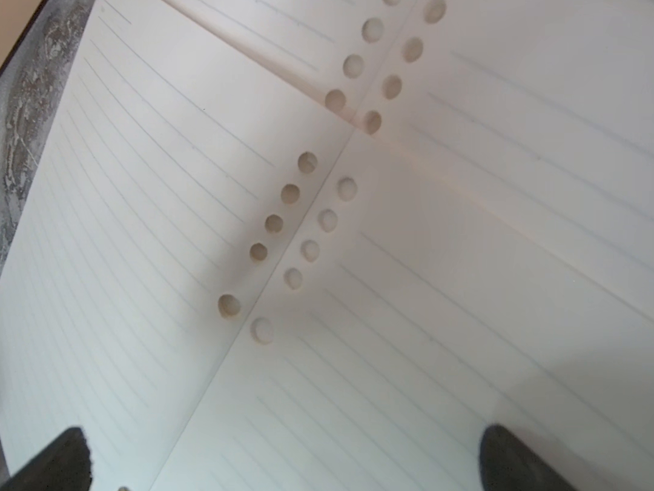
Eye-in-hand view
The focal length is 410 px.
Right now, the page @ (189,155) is 9.3 cm from the gripper tips.
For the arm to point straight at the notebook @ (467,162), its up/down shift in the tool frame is 5.3 cm up.
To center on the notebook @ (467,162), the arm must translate right.
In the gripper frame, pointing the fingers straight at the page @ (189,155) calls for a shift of 3.7 cm left and 4.3 cm up.
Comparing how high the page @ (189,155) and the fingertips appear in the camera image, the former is higher.
